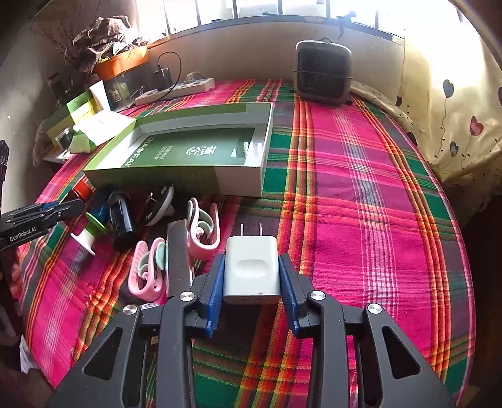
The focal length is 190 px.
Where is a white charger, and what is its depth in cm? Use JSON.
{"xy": [251, 281], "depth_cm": 10.3}
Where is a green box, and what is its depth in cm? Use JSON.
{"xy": [204, 149], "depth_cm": 23.3}
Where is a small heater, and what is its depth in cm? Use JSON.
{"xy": [323, 64], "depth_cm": 26.7}
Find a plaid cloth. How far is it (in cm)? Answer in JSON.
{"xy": [354, 204], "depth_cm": 16.0}
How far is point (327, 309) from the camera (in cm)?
6.7
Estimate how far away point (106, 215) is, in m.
0.172
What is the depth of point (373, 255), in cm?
12.7
